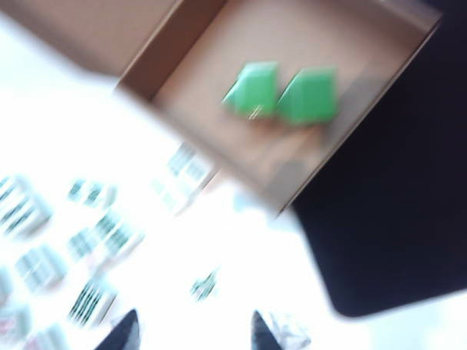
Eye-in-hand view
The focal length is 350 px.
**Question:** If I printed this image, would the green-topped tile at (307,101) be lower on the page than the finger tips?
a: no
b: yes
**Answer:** a

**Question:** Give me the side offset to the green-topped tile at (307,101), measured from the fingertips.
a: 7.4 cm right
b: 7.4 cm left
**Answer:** a

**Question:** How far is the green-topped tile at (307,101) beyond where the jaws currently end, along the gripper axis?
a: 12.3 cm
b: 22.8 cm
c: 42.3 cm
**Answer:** b

